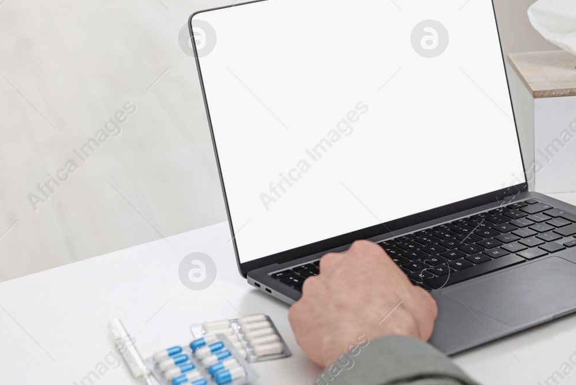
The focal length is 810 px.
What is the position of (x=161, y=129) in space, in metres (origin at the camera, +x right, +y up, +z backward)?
(-0.40, 0.20, -2.58)

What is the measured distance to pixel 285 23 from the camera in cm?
78

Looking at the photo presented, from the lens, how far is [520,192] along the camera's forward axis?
2.92ft

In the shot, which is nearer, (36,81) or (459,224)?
(459,224)

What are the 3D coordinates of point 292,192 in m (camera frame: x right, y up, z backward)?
(0.00, 0.00, -0.77)

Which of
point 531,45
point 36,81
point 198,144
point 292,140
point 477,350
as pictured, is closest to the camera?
point 477,350

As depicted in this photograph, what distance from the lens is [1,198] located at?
2.20m

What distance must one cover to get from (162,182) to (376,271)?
5.49 feet

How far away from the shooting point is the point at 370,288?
621 mm

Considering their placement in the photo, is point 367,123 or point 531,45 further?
point 531,45

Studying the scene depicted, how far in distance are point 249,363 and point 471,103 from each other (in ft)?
1.26

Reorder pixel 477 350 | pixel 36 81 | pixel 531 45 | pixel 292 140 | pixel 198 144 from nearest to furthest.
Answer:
pixel 477 350 < pixel 292 140 < pixel 531 45 < pixel 198 144 < pixel 36 81

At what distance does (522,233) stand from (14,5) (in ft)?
11.6

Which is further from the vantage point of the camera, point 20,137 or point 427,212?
point 20,137

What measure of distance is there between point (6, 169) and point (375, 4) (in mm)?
1772

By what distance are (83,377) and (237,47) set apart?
0.32 metres

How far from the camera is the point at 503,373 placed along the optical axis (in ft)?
2.00

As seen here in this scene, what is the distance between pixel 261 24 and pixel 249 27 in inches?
0.5

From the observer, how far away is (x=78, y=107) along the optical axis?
2746mm

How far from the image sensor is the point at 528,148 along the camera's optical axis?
1029mm

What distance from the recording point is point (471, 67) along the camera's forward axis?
86 cm

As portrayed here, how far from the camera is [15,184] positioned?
2.26m

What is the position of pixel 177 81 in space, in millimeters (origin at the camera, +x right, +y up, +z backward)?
(-399, 404, -2944)
